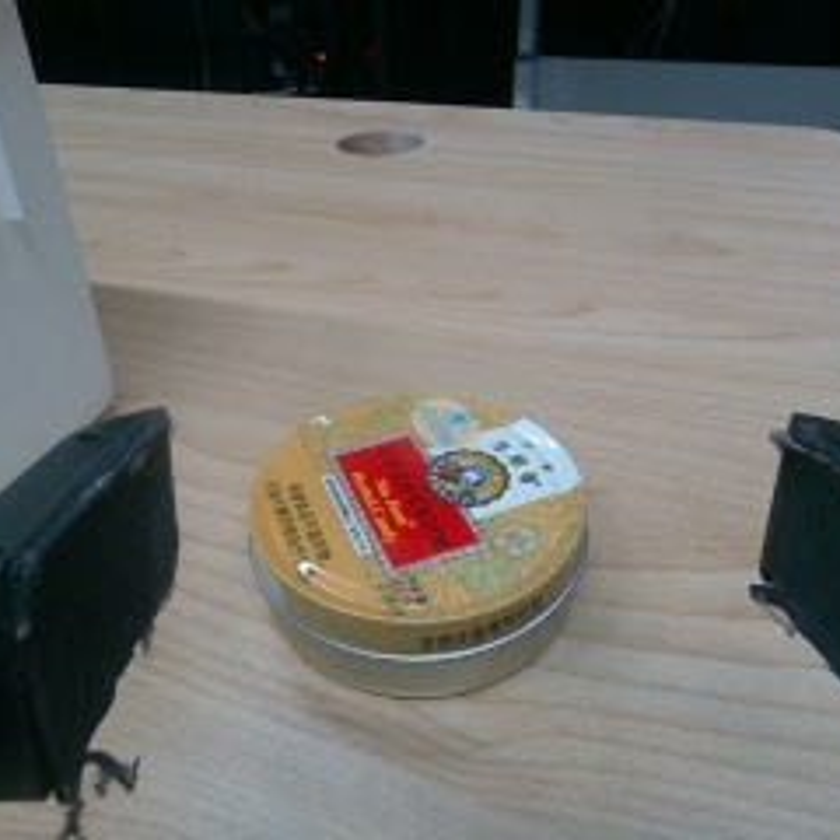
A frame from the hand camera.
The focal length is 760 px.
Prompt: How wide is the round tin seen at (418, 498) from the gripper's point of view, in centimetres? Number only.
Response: 6.5

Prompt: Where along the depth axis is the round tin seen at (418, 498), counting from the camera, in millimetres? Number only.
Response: 161

